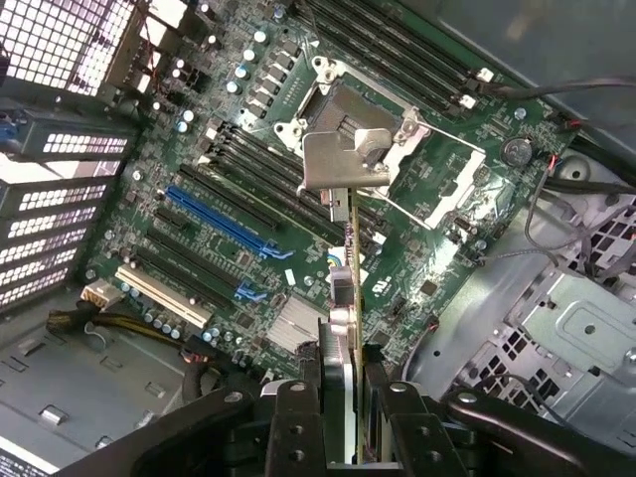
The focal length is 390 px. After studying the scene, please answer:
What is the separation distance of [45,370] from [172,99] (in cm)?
20.9

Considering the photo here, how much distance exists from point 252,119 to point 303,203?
0.075 meters

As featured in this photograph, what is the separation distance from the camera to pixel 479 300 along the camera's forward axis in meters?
0.335

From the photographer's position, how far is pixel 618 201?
0.997 ft

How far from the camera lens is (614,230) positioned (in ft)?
0.951

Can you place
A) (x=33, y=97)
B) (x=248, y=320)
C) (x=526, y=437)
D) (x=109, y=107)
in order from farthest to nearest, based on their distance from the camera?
(x=248, y=320) > (x=109, y=107) > (x=33, y=97) > (x=526, y=437)

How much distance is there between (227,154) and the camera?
0.999 ft

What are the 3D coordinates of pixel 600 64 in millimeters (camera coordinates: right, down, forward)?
(152, -96, 207)

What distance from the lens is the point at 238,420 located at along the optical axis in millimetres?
96

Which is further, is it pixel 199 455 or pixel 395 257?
pixel 395 257

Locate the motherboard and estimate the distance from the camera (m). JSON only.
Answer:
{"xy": [417, 268], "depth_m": 0.319}

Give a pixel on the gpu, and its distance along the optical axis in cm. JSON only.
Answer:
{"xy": [344, 308], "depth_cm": 14.8}

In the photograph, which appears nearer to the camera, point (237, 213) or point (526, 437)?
point (526, 437)

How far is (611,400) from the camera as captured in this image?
9.53 inches

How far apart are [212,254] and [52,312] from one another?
122 millimetres

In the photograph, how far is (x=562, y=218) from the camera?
1.037 ft

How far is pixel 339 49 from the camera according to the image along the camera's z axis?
0.286 meters

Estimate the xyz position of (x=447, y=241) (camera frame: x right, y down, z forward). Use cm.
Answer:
(10.4, -0.1, 31.2)

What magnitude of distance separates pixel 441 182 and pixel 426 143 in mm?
32
